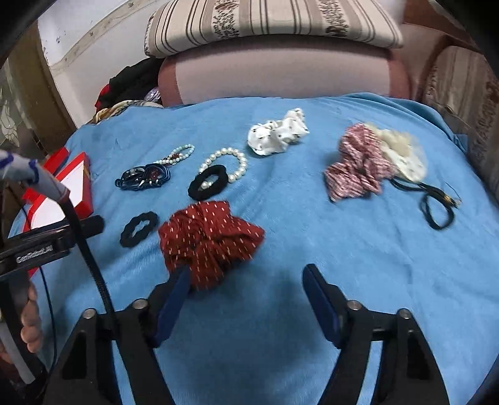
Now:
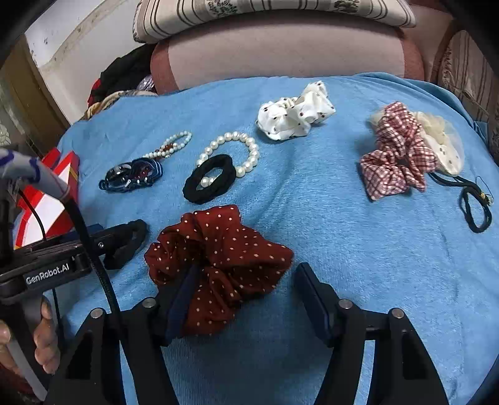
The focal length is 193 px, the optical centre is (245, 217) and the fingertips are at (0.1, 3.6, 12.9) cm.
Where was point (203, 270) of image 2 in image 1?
[201, 241]
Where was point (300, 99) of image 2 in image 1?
[282, 123]
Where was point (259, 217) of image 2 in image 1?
[243, 210]
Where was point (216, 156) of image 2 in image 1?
[214, 166]
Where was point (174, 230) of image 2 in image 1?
[183, 212]
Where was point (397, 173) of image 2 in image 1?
[354, 180]
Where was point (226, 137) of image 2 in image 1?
[222, 152]
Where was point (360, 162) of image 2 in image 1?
[324, 171]
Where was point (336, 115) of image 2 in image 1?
[312, 134]
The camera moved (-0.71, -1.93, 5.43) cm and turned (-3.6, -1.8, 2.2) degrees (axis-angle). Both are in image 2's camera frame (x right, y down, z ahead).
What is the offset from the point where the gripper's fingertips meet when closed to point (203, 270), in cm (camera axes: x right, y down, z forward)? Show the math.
In image 1: (201, 241)
Lens distortion: small
With the camera's turn undone = (201, 241) rotated by (3.6, 1.8, -2.2) degrees = (208, 230)
Parallax in y = 230 − 270 = -40 px
Pixels from centre = 230 − 217 = 13 px
Depth = (focal length × move down − pixels from centre × move ahead) / parallax = (193 × (-1.93) − 13 × 5.43) / (-40) = (-372.49 − 70.59) / (-40) = -443.08 / (-40) = 11.1 cm
Right of the camera ≈ -2.6 cm
Down from the camera ≈ 3.2 cm
Offset = (right, down, depth) − fingertips = (-2.6, 3.2, 11.1) − (0.1, 3.6, 12.9) = (-2.7, -0.4, -1.8) cm
If I closed now, would that point be between the fingertips? maybe
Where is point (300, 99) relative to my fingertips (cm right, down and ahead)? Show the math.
In image 1: (282, 123)
Lens distortion: too large to triangulate
Depth by eye ≈ 15.2 cm
Right of the camera ≈ 5.2 cm
Down from the camera ≈ -11.2 cm
Offset = (right, down, depth) − fingertips = (5.2, -11.2, 15.2) − (0.1, 3.6, 12.9) = (5.1, -14.8, 2.3) cm
If I closed now, would that point be between the fingertips? no
